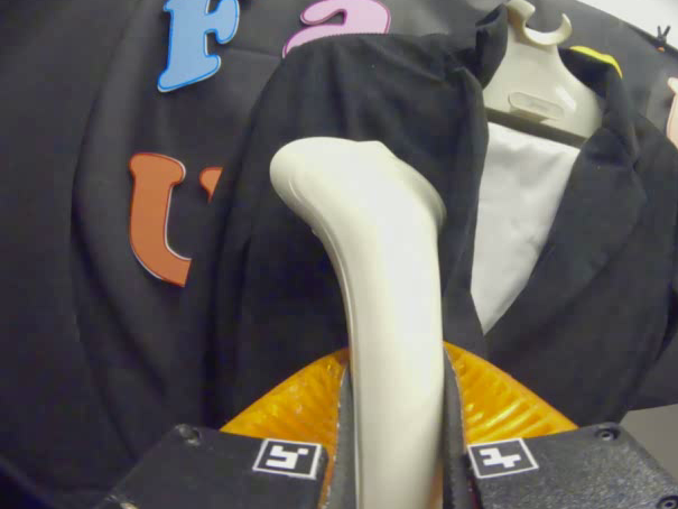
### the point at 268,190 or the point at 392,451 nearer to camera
the point at 392,451

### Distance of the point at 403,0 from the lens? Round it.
approximately 61 centimetres

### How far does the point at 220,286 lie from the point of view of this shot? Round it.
approximately 26 centimetres

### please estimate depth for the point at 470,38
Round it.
approximately 23 centimetres

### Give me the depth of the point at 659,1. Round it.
approximately 48 centimetres

